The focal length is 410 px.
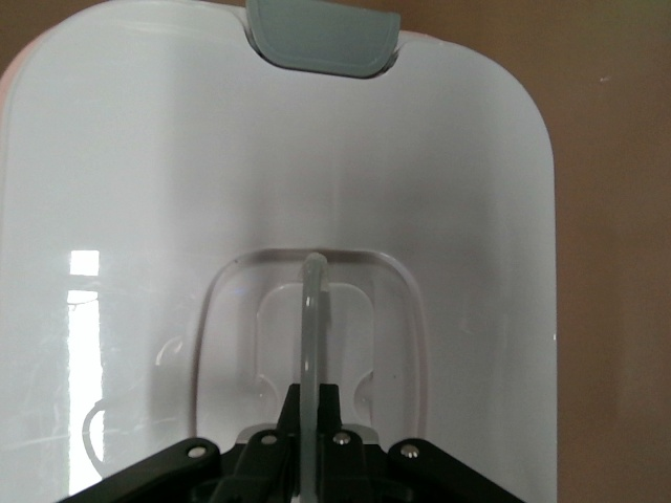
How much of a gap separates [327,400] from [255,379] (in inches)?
2.13

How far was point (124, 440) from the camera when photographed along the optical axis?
0.17m

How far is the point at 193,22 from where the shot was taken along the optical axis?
18.5 cm

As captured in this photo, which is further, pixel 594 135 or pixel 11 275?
pixel 594 135

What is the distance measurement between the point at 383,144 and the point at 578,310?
227mm

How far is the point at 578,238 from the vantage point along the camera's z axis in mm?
320

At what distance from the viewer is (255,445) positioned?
115mm

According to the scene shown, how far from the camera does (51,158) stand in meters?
0.17

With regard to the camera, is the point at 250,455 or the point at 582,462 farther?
the point at 582,462

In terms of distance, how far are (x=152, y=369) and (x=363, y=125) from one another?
0.15 meters

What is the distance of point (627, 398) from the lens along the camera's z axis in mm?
331

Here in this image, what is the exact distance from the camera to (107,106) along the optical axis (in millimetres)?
176

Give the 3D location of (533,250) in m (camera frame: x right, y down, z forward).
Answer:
(0.099, -0.003, 0.206)

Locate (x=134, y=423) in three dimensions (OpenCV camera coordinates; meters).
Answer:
(-0.087, 0.072, 0.173)

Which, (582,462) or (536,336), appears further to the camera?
(582,462)

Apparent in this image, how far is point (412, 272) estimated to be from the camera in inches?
8.12

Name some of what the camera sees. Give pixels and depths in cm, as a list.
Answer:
- grey side clip [324,37]: 19.2 cm

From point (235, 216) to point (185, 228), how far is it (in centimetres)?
2.3
